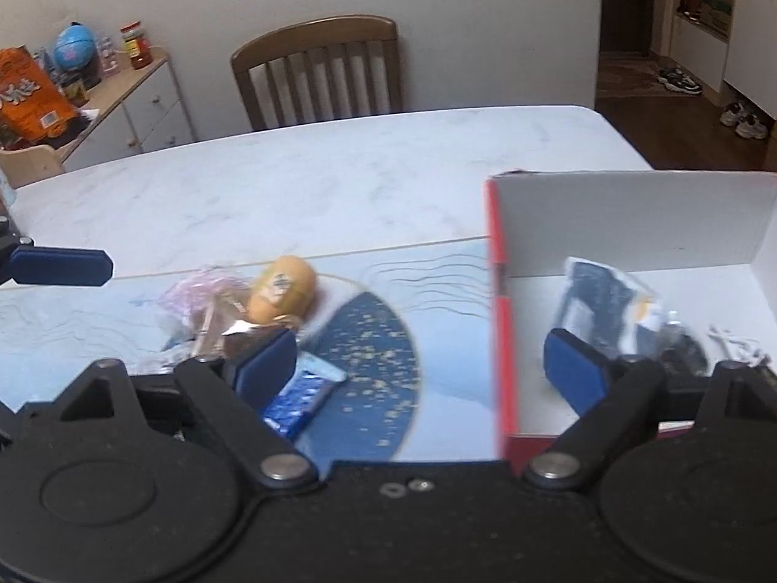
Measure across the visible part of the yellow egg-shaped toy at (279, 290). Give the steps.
Actual span ≈ 5.2 cm
Endpoints: (253, 283), (312, 300)
Apparent span = √((312 − 253)² + (300 − 283)²) = 61 px
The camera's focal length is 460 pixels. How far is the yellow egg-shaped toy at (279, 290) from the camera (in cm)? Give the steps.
Distance from the camera = focal length × actual span ÷ apparent span = 460 × 5.2 ÷ 61 = 39.2 cm
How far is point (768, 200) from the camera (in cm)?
33.0
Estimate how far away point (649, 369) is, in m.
0.086
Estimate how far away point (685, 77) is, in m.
2.391
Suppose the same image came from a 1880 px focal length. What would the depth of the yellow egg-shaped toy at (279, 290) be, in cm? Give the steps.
Distance from the camera = focal length × actual span ÷ apparent span = 1880 × 5.2 ÷ 61 = 160.3 cm
